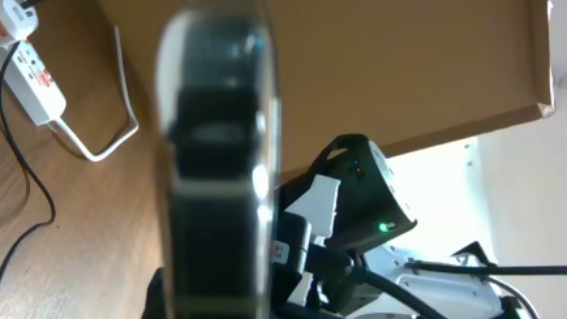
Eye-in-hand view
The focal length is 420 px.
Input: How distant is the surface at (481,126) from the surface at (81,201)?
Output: 812 millimeters.
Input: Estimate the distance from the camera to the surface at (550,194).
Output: 3019 millimeters.
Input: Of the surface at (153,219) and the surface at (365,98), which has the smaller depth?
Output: The surface at (153,219).
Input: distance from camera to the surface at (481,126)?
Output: 953 millimeters.
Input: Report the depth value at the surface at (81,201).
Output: 545 millimeters.
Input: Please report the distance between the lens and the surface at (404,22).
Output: 849 millimeters.
